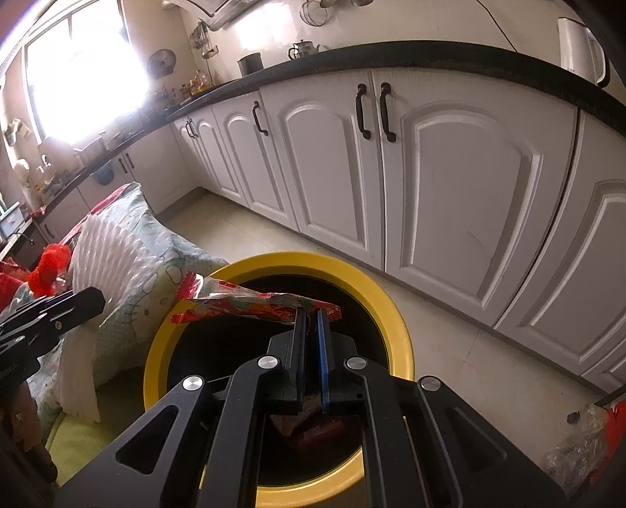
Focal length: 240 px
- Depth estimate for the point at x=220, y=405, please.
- Close to 2.5 in.
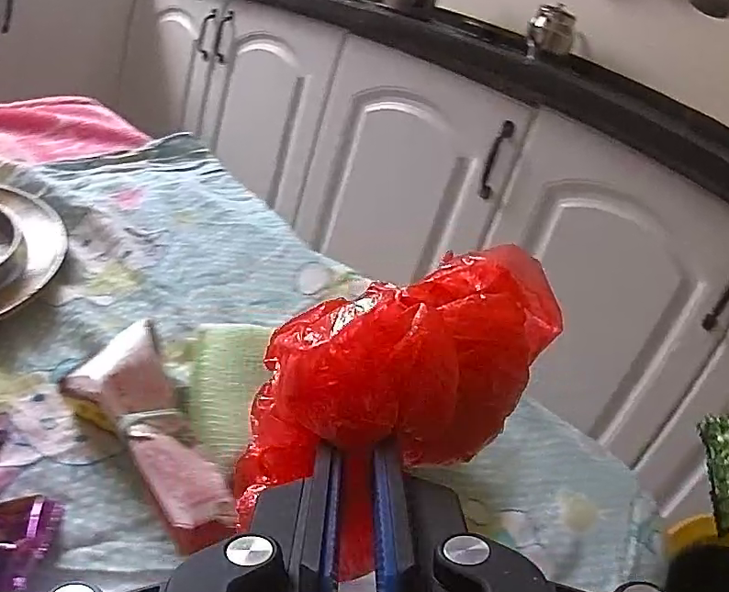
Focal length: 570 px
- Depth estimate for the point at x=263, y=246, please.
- Close to 17.2 in.
